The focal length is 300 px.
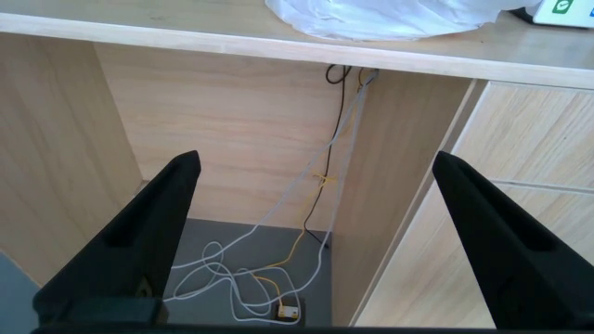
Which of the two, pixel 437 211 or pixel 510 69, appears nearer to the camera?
pixel 510 69

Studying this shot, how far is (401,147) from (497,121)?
223 millimetres

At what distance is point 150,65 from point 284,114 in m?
0.39

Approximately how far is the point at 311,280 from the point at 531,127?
0.94 metres

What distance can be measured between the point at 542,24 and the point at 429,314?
1.823 feet

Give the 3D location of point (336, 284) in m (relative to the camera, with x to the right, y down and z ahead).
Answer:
(0.128, 0.377, 1.020)

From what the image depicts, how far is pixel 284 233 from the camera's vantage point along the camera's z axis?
4.087ft

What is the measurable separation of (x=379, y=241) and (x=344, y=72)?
1.475 feet

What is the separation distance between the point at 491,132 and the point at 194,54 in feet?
2.41

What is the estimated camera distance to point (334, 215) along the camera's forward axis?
1.17m

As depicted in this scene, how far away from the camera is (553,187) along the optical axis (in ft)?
1.20

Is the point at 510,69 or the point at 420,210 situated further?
the point at 420,210

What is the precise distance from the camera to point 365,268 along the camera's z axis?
2.251ft

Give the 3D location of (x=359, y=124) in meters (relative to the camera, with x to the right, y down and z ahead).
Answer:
(0.176, -0.131, 0.878)

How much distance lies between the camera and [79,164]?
815 millimetres

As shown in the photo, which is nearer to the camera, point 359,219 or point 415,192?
point 415,192

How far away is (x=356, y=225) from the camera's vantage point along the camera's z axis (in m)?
0.80

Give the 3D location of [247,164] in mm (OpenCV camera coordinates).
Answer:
(-173, -21, 1059)

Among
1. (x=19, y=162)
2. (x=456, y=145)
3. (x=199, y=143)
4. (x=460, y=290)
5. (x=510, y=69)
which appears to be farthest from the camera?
(x=199, y=143)

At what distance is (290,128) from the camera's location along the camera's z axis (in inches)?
37.17

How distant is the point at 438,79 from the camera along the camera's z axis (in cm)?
40.7

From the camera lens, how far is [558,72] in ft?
0.90

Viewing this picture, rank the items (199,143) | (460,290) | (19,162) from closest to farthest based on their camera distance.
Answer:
(460,290), (19,162), (199,143)
